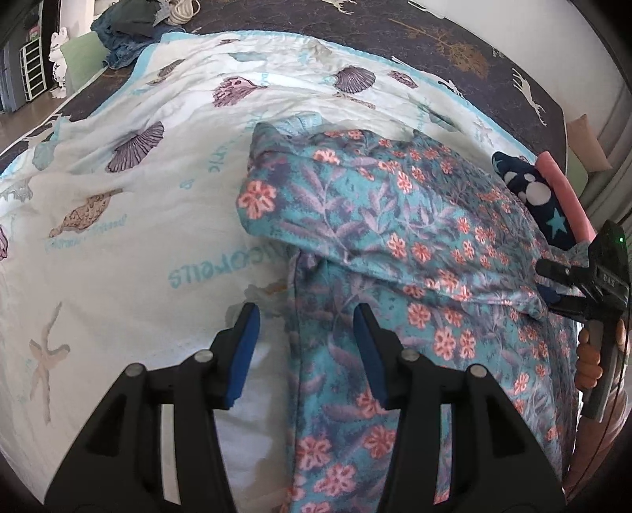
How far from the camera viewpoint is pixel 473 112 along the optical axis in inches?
21.39

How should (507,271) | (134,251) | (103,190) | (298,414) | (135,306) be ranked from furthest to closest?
1. (103,190)
2. (507,271)
3. (134,251)
4. (135,306)
5. (298,414)

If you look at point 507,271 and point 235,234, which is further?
point 507,271

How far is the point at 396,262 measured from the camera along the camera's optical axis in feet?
0.484

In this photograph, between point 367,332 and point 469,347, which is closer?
point 367,332

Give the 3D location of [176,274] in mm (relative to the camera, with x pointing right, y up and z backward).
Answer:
(-80, -15, -134)

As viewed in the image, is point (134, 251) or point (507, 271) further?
point (507, 271)

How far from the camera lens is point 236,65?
1.393ft

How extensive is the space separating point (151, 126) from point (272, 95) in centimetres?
19.6

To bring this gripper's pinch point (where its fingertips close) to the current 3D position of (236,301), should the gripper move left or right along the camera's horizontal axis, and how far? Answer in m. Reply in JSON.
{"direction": "left", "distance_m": 0.037}

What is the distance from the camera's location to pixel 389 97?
49.3 centimetres

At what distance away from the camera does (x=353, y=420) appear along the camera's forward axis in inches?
3.71

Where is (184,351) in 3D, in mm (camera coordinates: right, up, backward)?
(-62, -52, -106)

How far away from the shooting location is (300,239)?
0.130 metres

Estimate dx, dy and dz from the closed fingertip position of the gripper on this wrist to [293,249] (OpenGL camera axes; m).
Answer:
(-0.007, 0.035, -0.011)

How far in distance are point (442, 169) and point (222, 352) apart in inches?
11.74

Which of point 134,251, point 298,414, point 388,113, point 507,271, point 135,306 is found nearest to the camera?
point 298,414

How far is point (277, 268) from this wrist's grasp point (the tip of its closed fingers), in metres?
0.030

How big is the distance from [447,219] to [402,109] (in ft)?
1.468

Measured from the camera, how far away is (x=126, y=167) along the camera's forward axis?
25.3 cm

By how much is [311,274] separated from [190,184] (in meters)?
0.133

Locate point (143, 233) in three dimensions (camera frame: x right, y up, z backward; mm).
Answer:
(-127, 13, -160)

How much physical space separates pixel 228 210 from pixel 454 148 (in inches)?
21.74

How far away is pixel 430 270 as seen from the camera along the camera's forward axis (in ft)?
0.506

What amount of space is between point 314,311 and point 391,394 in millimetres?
63

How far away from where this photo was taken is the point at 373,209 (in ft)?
0.526

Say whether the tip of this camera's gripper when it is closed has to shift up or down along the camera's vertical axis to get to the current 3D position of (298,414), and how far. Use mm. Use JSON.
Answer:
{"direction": "down", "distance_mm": 39}
